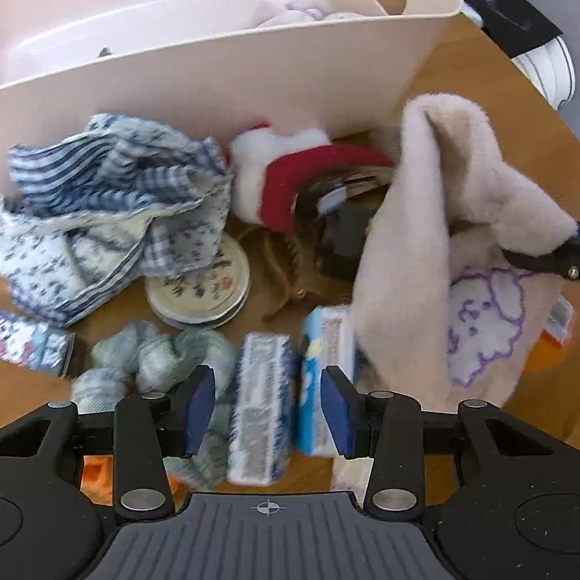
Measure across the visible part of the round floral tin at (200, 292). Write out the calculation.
True span ≈ 5.4 cm
Edge pixels: (157, 316), (249, 266)
Span in pixels = sqrt((249 - 157)^2 + (316 - 266)^2) = 105 px
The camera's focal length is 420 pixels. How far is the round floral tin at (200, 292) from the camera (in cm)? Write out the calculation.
Distance = focal length * true span / span in pixels = 420 * 5.4 / 105 = 21.6 cm
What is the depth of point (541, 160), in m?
0.326
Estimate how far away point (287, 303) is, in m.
0.230
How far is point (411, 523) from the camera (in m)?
0.056
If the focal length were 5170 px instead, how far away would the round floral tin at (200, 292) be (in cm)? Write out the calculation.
Distance = focal length * true span / span in pixels = 5170 * 5.4 / 105 = 265.9 cm
